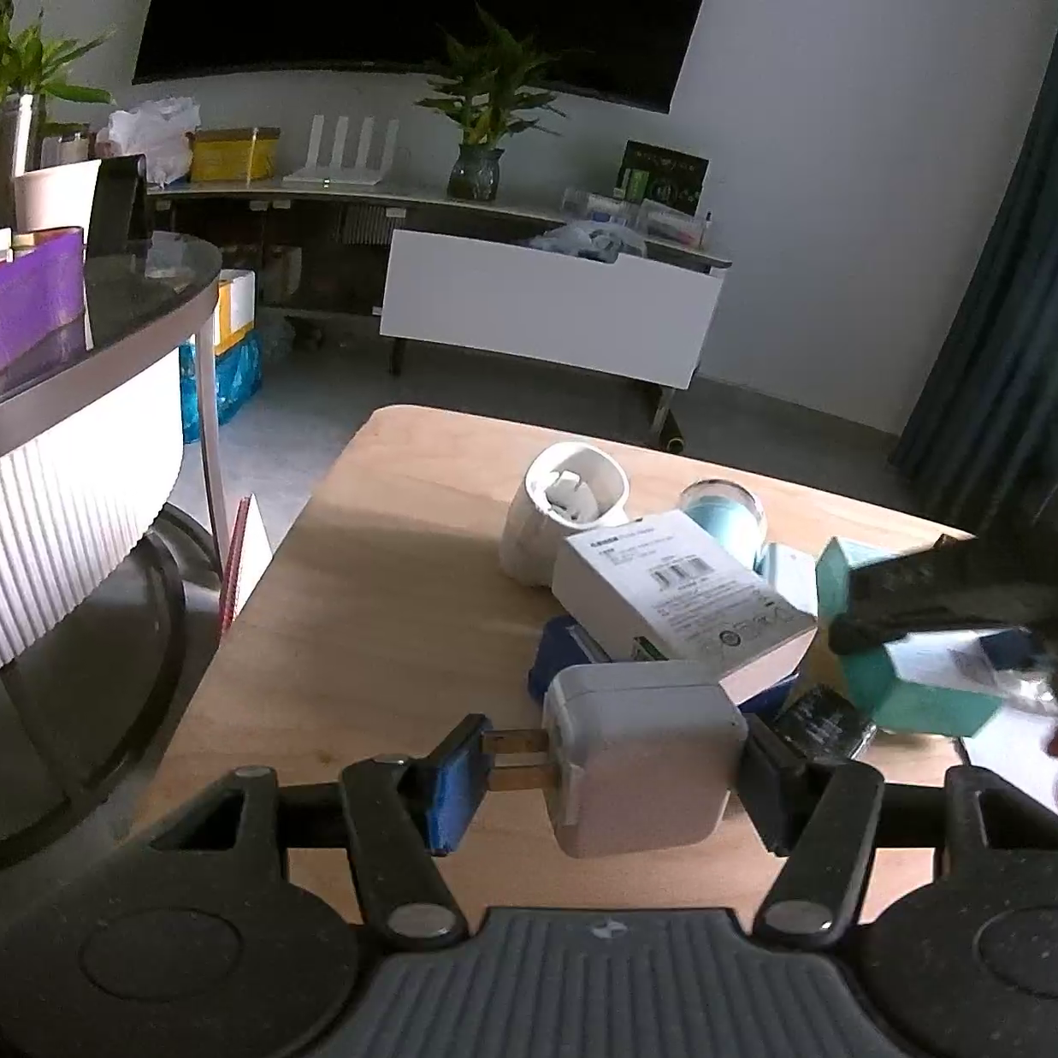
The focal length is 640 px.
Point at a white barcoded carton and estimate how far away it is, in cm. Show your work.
Position in the image: (685, 599)
Endpoints: (554, 568), (812, 615)
Size in pixels = sqrt((812 - 554)^2 + (615 - 568)^2) = 262 px
Actual size: about 9.1 cm
Distance = focal length * actual size / size in pixels = 640 * 9.1 / 262 = 22.2 cm
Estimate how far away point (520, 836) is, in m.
0.186
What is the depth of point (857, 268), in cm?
138.6
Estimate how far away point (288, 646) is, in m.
0.219
